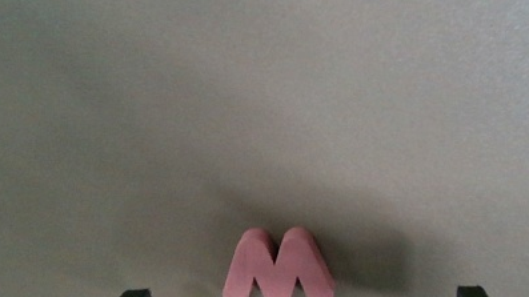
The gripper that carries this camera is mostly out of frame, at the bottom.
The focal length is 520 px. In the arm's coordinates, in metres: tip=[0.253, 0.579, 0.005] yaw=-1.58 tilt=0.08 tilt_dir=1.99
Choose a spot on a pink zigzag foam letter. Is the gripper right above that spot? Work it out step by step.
Pink zigzag foam letter: at (300, 261)
Going straight down, the gripper lands at: (307, 289)
Error right in the picture ≈ -0.002 m
Error up in the picture ≈ 0.009 m
Picture right, in the arm's axes = (cos(yaw), sin(yaw)) = (cos(-1.58), sin(-1.58)) = (-0.009, -1.000)
Picture up, in the arm's axes = (-sin(yaw), cos(yaw)) = (1.000, -0.009)
Move = error right * picture right + error up * picture up = -0.002 * (-0.009, -1.000) + 0.009 * (1.000, -0.009) = (0.009, 0.002) m
Goal = tip + move = (0.253, 0.579) + (0.009, 0.002) = (0.262, 0.581) m
Length of the move = sqrt(0.009^2 + 0.002^2) = 0.009 m
Lined up (within 0.02 m)? 0.009 < 0.02, so yes
